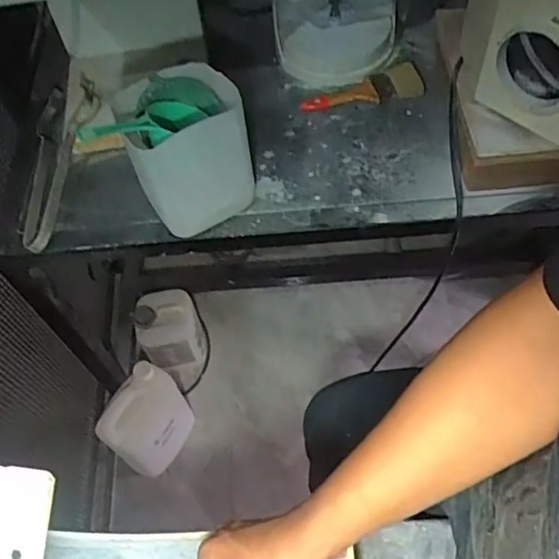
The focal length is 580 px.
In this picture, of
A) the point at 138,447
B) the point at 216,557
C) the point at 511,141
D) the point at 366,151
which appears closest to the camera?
the point at 216,557

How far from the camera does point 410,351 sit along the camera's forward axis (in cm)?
143.8

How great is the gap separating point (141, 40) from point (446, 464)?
819 mm

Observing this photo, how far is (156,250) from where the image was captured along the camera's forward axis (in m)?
0.83

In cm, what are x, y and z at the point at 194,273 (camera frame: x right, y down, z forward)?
(-20.0, -1.5, 136.1)

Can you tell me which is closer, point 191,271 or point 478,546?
point 478,546

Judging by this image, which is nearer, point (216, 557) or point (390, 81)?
point (216, 557)

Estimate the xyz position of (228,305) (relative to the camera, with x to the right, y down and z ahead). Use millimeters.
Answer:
(-134, 67, 1513)

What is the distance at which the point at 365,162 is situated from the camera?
87.6cm

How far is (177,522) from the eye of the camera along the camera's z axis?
4.381 feet

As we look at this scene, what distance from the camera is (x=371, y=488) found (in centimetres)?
41.0

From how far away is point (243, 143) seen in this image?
2.481 ft

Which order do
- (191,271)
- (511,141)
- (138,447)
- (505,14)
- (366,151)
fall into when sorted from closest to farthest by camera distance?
(505,14) < (511,141) < (366,151) < (138,447) < (191,271)

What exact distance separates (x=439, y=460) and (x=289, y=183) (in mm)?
539

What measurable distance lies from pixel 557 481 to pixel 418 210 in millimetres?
535

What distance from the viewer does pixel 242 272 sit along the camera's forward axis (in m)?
1.36

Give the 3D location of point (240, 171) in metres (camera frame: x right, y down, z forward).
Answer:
(-0.053, -0.146, 0.789)

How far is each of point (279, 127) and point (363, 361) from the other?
74.9 cm

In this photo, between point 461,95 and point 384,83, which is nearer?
point 461,95

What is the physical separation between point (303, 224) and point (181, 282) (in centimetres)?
63.0

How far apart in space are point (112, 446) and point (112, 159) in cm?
59.4

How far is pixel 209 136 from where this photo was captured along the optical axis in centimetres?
71.8

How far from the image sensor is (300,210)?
826mm
